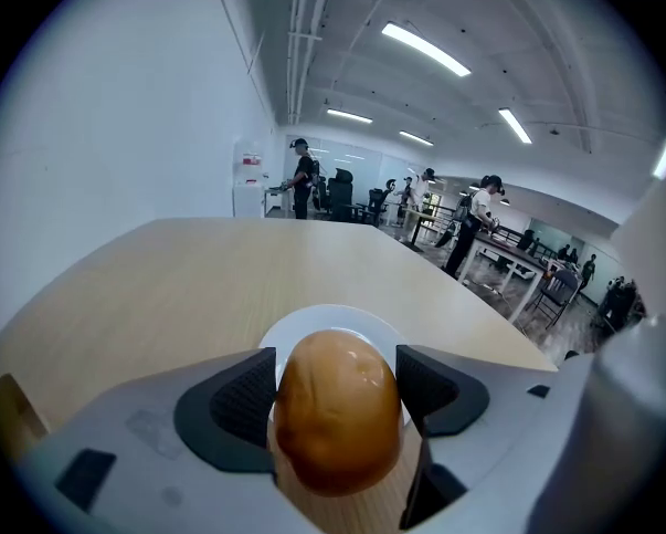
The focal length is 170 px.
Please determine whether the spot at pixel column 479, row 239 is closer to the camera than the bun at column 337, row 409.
no
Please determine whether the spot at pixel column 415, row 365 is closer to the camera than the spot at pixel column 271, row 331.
yes
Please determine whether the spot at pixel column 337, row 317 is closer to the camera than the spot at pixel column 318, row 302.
yes
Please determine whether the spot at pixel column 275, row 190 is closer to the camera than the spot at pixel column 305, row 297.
no
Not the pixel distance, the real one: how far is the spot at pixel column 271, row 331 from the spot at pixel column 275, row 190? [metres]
2.578
